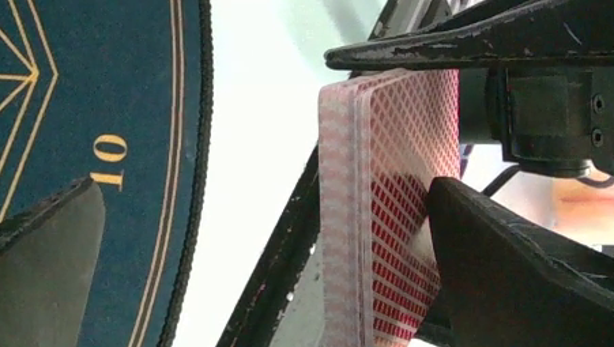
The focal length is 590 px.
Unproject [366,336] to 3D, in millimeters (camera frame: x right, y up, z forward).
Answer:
(11, -32, 119)

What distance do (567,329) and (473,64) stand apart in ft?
0.227

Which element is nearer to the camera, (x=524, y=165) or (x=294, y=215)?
(x=294, y=215)

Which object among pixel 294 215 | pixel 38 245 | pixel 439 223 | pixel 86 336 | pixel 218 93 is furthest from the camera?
pixel 294 215

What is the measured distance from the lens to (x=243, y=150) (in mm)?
311

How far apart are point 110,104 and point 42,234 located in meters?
0.140

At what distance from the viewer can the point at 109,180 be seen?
0.240 m

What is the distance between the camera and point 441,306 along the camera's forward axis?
0.157 metres

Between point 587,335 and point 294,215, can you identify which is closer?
point 587,335

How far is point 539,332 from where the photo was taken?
0.299 feet

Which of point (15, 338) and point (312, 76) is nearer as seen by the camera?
point (15, 338)

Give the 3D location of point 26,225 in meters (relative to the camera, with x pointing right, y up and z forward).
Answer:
(-0.051, -0.009, 0.105)

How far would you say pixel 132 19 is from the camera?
0.243 meters

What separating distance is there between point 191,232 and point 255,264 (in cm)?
5.7

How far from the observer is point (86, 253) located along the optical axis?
0.440ft

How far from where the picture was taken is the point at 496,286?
107 mm

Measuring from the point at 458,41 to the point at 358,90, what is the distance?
0.125ft

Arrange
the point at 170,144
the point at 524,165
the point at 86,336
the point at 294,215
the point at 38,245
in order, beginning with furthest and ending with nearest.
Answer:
the point at 524,165 → the point at 294,215 → the point at 170,144 → the point at 86,336 → the point at 38,245

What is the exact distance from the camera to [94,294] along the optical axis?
0.236 metres

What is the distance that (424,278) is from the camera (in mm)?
147

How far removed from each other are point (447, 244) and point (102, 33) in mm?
167

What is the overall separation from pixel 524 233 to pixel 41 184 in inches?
6.91

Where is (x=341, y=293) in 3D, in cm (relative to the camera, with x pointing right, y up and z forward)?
(0.6, -2.3, 11.8)
